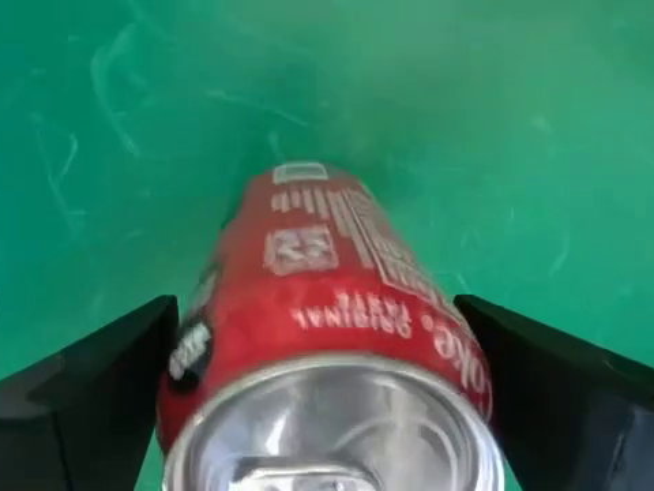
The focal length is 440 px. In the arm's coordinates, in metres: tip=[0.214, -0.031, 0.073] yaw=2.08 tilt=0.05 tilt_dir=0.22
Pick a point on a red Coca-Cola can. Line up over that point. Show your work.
Red Coca-Cola can: pixel (326, 340)
Where the gripper would land: (327, 321)
Error right in the picture ≈ -0.004 m
Error up in the picture ≈ 0.020 m (as if seen from straight overhead; perspective puts the point's pixel below the landing spot)
Picture right, in the arm's axes = (cos(yaw), sin(yaw)) = (cos(2.08), sin(2.08)) = (-0.487, 0.873)
Picture up, in the arm's axes = (-sin(yaw), cos(yaw)) = (-0.873, -0.487)
Move = error right * picture right + error up * picture up = -0.004 * (-0.487, 0.873) + 0.020 * (-0.873, -0.487) = (-0.016, -0.013) m
Goal = tip + move = (0.214, -0.031) + (-0.016, -0.013) = (0.198, -0.044) m
Distance to move = sqrt((-0.016)^2 + (-0.013)^2) = 0.021 m
Lined up already (within 0.02 m)? 0.021 >= 0.02, so no
